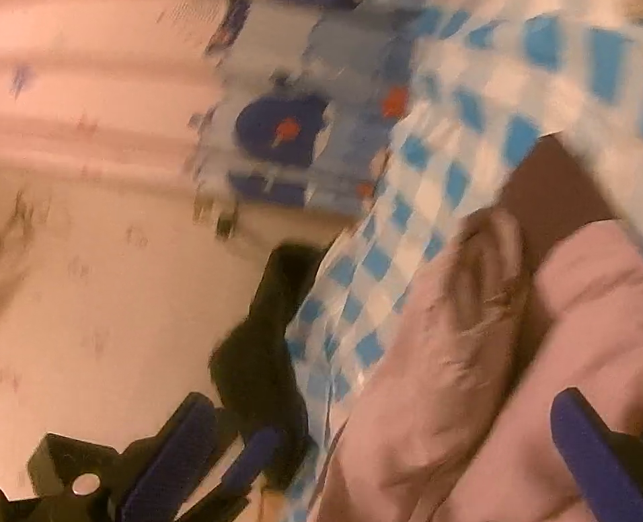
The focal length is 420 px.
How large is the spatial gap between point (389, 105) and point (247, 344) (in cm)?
69.7

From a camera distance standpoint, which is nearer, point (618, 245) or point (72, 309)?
point (618, 245)

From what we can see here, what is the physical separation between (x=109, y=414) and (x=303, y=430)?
61.6cm

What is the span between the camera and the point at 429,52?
21.60 inches

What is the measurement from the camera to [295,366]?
3.022 ft

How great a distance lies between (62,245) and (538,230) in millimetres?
1741

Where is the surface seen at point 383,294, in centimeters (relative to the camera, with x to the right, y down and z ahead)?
(10.4, 5.6, 69.9)

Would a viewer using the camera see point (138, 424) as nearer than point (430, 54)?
No

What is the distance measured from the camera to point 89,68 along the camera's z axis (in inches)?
35.55

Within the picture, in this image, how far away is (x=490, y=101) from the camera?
409mm

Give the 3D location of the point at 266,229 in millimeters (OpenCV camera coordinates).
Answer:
(-175, -99, 1312)

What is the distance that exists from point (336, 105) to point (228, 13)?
34.8 cm

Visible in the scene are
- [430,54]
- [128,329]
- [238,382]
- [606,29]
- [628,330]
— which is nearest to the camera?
[628,330]

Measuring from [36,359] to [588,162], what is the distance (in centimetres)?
151.5

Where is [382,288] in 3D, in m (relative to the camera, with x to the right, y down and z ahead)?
(0.104, 0.048, 0.706)

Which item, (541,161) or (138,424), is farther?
(138,424)

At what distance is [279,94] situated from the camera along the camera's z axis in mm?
949

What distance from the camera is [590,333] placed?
0.161 metres

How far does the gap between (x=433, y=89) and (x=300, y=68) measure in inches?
16.46

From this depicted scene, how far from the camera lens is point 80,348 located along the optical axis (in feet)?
3.945

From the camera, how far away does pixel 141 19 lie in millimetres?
820

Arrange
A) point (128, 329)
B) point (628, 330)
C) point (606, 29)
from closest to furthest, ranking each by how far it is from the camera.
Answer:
point (628, 330) < point (606, 29) < point (128, 329)

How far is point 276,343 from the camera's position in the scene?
3.234 ft
